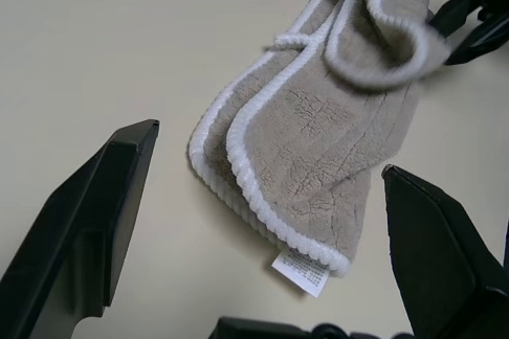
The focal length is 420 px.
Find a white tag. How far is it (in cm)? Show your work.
Location: (306, 272)
Edges: (279, 255), (324, 284)
Span in the image = sqrt((324 - 279)^2 + (284 - 255)^2) = 54 px
Physical span ≈ 2.8 cm
Depth = focal length * physical span / span in the image = 420 * 2.8 / 54 = 21.8 cm
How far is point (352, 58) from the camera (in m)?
0.340
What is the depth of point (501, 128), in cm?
35.8
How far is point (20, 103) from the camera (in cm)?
25.4
